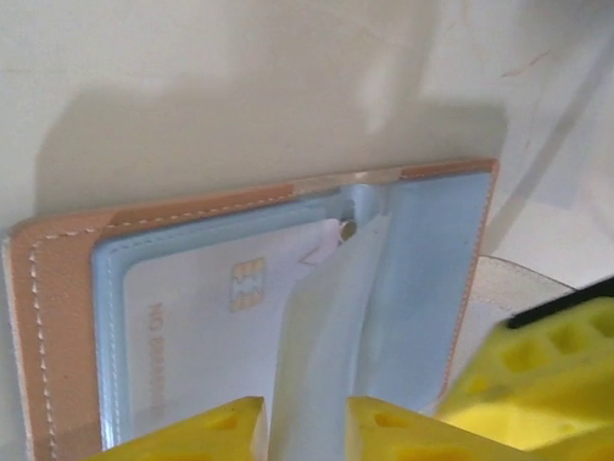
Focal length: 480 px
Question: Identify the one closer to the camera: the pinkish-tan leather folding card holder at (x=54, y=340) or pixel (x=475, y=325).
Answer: Should be the pinkish-tan leather folding card holder at (x=54, y=340).

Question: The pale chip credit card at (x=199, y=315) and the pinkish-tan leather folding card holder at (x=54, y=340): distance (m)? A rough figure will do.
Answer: Roughly 0.03 m.

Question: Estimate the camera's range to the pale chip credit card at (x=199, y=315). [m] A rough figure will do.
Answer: Close to 0.10 m.

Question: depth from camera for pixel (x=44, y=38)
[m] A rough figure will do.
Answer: About 0.07 m from the camera.

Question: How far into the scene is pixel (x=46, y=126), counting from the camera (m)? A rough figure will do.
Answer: It's about 0.07 m away.

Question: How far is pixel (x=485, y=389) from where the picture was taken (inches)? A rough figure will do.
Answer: That's 5 in.

